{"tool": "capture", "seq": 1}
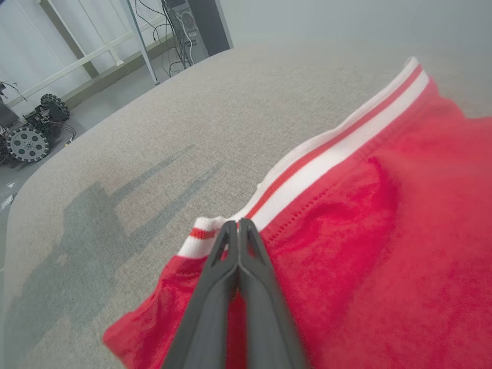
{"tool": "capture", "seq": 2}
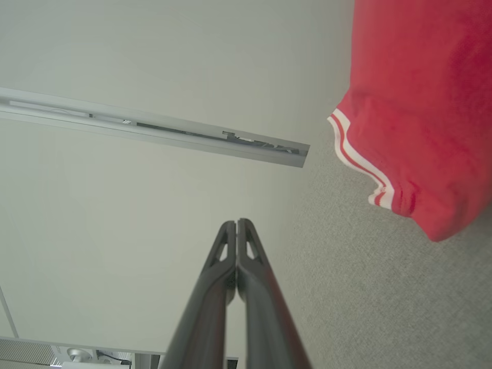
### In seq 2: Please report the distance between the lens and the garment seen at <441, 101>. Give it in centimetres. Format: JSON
{"answer_cm": 13.5}

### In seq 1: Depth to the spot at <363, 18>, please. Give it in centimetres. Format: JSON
{"answer_cm": 56.0}

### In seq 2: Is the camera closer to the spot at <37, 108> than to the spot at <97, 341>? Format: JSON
{"answer": true}

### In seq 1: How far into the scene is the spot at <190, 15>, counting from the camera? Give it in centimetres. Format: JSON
{"answer_cm": 130.9}

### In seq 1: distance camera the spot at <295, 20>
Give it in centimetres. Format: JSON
{"answer_cm": 67.4}

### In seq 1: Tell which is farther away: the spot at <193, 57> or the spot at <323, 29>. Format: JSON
{"answer": "spot at <193, 57>"}

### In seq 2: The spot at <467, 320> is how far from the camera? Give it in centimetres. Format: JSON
{"answer_cm": 13.8}

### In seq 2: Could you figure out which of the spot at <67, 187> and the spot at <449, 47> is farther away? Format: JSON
{"answer": "spot at <67, 187>"}

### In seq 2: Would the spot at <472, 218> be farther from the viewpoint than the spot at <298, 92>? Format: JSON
{"answer": false}

